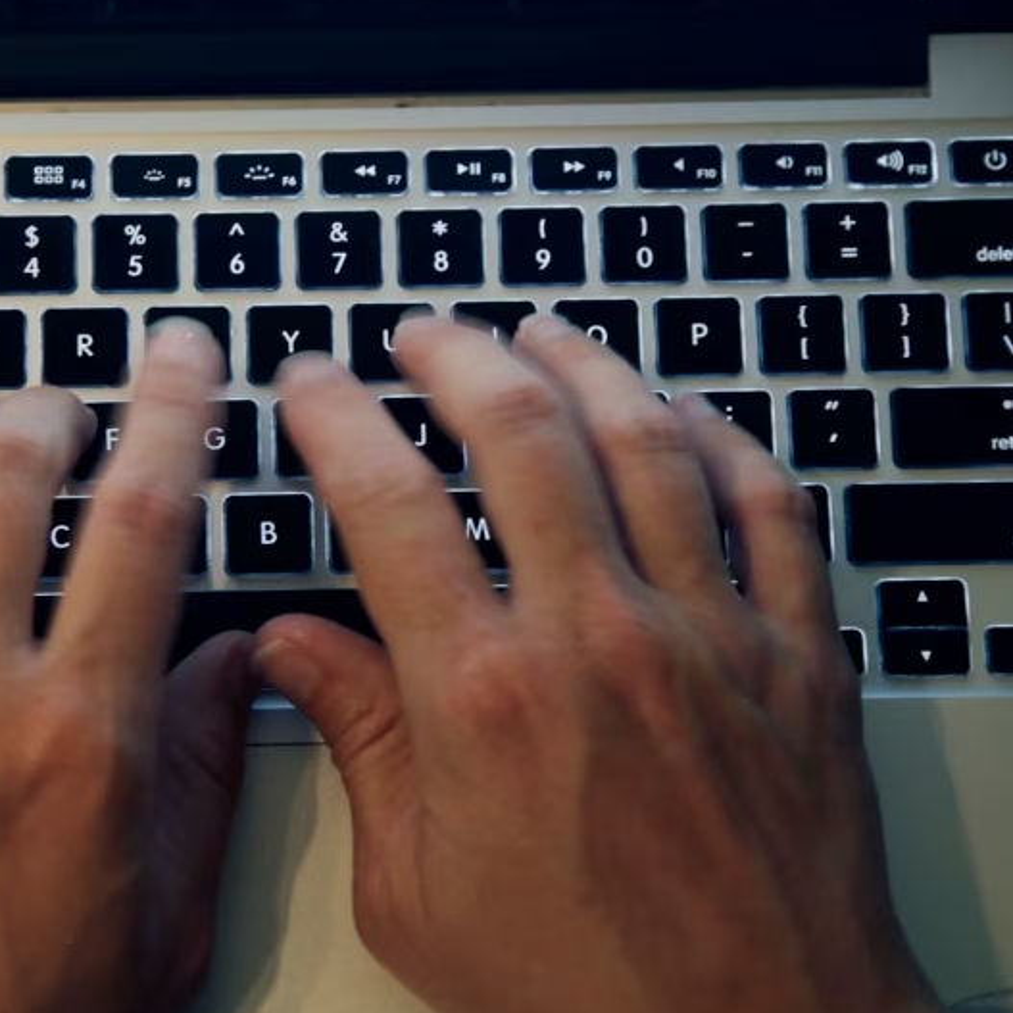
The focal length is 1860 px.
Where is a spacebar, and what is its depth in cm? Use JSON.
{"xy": [241, 614], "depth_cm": 33.8}
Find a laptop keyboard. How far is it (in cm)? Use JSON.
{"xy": [287, 266], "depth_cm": 34.9}
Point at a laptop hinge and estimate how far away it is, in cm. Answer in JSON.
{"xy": [304, 68], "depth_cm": 35.8}
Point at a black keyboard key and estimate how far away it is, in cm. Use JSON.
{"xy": [958, 523], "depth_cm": 34.4}
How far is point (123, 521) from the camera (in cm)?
31.7
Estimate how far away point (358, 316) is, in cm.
34.8
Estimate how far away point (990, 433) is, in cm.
34.7
